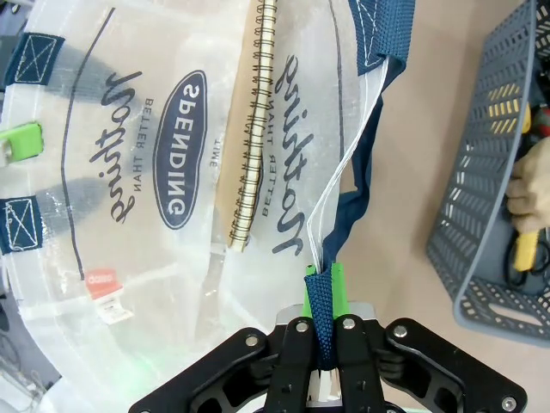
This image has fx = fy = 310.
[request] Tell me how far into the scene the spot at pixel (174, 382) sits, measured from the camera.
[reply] 8.0 cm.
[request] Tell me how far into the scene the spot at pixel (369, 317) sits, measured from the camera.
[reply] 11.0 cm.
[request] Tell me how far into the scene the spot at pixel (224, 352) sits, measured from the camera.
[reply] 9.3 cm.
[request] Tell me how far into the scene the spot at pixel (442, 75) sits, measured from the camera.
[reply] 28.8 cm.
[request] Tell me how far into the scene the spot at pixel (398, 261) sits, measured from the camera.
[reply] 32.5 cm.
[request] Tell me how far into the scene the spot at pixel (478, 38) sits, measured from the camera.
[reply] 26.9 cm.
